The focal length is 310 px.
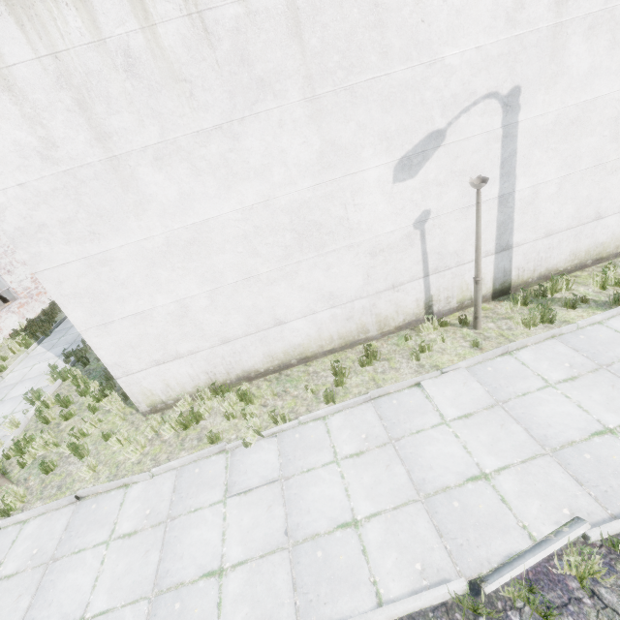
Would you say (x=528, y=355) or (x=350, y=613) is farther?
(x=528, y=355)

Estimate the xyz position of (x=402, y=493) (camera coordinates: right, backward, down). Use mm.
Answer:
(1372, -4598, 2723)

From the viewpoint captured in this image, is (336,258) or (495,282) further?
(495,282)

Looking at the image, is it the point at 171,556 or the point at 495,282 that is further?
the point at 495,282

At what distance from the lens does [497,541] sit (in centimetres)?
385

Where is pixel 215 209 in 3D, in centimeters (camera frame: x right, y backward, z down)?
(-175, -575, -186)

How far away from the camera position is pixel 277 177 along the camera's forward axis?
5.70 meters

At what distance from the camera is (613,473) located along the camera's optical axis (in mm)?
4137

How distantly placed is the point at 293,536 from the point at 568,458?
410 centimetres

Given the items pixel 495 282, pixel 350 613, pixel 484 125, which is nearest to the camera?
pixel 350 613

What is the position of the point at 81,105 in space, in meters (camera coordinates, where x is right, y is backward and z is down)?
(-3.48, -4.73, -3.12)

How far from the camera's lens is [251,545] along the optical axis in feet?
14.8

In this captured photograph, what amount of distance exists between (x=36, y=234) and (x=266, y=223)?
3.99 metres

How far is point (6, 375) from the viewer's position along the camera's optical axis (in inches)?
459

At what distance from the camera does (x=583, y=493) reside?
4031 millimetres

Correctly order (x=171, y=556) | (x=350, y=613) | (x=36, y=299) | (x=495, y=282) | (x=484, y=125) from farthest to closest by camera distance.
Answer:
(x=36, y=299) → (x=495, y=282) → (x=484, y=125) → (x=171, y=556) → (x=350, y=613)

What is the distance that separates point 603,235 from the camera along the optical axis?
25.2 feet

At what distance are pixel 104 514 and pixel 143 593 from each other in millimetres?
1861

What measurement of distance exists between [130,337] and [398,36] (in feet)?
24.5

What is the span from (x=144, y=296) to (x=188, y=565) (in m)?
4.61

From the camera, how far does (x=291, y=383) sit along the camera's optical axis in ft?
23.9

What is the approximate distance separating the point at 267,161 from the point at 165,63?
78.2 inches

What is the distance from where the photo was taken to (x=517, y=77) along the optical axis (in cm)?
569
